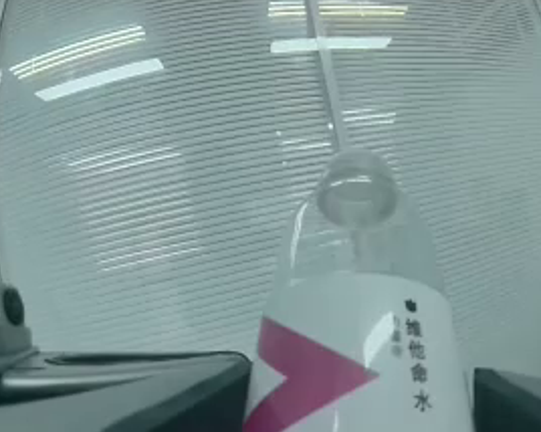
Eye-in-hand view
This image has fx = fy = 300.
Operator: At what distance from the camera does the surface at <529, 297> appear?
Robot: 30.5 in
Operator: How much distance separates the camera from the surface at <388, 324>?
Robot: 2.6 in
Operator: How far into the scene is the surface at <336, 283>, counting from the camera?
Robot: 3.1 in
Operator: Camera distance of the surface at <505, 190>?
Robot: 31.5 in
